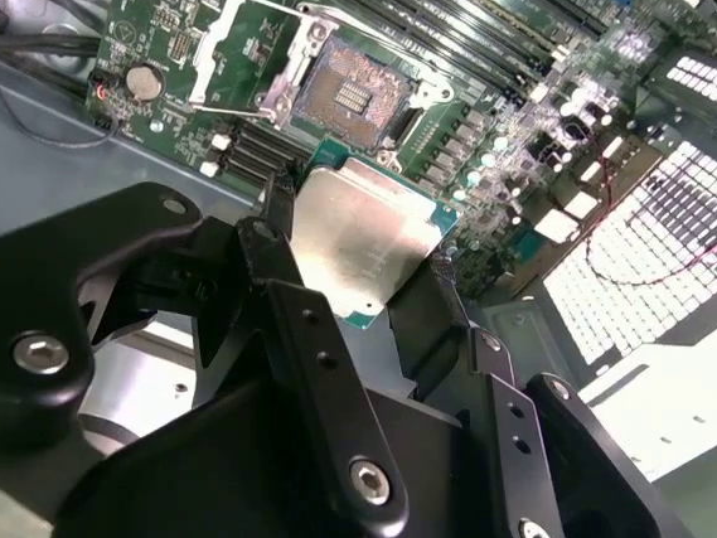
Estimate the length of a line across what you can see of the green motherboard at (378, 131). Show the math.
True span ≈ 31.2 cm
Opposite edges: (122, 131), (626, 131)
Apparent span = 626 - 122 = 504 px
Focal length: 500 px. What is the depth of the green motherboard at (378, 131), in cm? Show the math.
Distance = focal length · true span / apparent span = 500 · 31.2 / 504 = 31.0 cm
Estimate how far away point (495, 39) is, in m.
0.28
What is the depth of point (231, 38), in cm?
28.2
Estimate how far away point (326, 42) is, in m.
0.28
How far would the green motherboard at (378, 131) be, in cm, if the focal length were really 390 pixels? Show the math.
Distance = focal length · true span / apparent span = 390 · 31.2 / 504 = 24.1 cm
